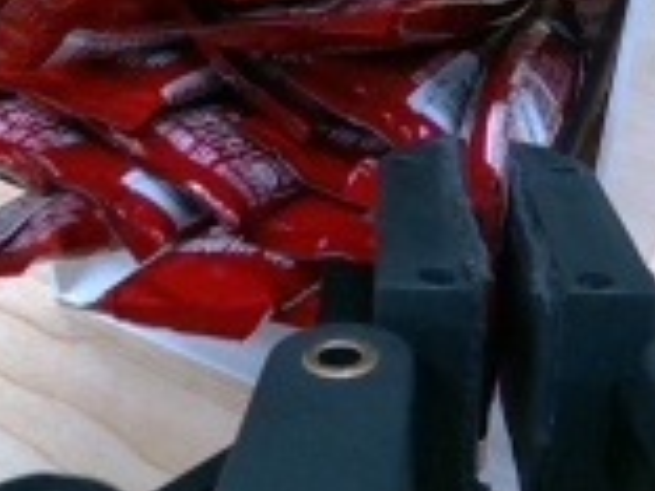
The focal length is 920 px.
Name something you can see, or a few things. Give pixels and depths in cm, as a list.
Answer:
- red packets [144,136]: 13.4 cm

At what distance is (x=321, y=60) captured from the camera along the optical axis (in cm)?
12.7

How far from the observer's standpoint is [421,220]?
8.9 cm

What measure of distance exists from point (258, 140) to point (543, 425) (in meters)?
0.07

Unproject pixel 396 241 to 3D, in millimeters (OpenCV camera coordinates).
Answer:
(7, 0, 86)

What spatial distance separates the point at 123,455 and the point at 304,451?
16.6 cm

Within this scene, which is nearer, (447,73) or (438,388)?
(438,388)

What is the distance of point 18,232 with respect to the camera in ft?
0.44

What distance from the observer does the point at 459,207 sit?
0.09 meters

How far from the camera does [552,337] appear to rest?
77 millimetres

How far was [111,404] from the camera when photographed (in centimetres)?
22.8

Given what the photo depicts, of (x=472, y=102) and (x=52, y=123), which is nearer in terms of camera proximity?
(x=472, y=102)

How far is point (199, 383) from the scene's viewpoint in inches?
8.99

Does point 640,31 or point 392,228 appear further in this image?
point 640,31

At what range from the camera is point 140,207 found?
137 mm

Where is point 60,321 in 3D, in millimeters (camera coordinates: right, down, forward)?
(-69, 19, 248)

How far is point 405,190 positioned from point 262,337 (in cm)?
13.9
